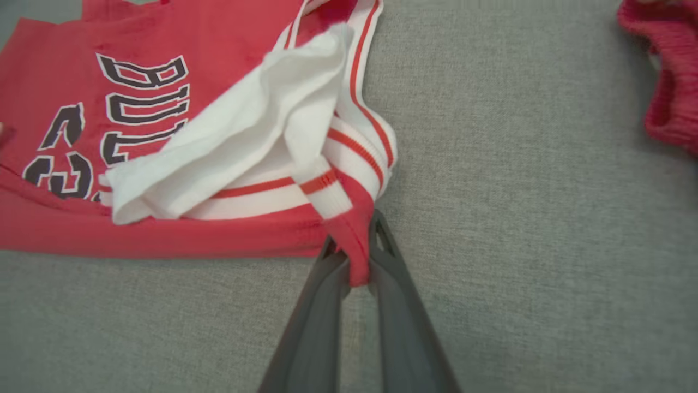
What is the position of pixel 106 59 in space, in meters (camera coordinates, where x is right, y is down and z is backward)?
(-0.188, -0.107, -0.200)

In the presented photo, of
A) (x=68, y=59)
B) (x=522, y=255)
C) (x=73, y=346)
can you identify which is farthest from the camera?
(x=68, y=59)

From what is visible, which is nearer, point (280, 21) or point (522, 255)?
point (522, 255)

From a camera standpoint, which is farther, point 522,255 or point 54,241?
point 54,241

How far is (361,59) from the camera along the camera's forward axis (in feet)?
0.52

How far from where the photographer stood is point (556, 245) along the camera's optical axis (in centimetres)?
11.9

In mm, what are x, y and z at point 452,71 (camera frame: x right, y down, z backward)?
(60, -72, -153)

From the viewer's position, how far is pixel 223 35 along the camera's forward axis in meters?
0.19

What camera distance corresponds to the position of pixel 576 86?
5.48 inches

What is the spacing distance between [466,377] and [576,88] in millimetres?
156

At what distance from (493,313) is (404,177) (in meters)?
0.07

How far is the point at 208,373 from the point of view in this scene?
0.14 metres

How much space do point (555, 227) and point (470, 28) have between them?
12.5 centimetres

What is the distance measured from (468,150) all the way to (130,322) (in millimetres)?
211

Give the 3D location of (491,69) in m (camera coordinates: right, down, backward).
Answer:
(0.082, -0.072, -0.150)

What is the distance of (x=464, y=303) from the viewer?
4.73 inches

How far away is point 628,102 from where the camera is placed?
13.2cm

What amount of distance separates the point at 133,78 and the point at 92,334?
17.4 cm

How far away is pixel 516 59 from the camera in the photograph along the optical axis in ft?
0.49

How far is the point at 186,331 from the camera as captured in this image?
0.14m

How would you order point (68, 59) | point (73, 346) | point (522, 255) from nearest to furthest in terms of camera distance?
point (522, 255) < point (73, 346) < point (68, 59)

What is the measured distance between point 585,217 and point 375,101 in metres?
0.12

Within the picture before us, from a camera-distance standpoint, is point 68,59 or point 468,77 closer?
point 468,77
